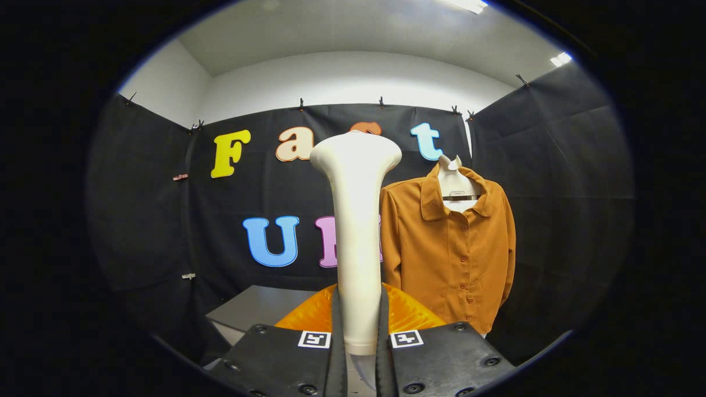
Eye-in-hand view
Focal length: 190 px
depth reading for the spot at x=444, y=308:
40 cm
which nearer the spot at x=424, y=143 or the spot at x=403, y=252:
the spot at x=403, y=252
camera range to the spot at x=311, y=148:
99 cm
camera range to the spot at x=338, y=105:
104 cm
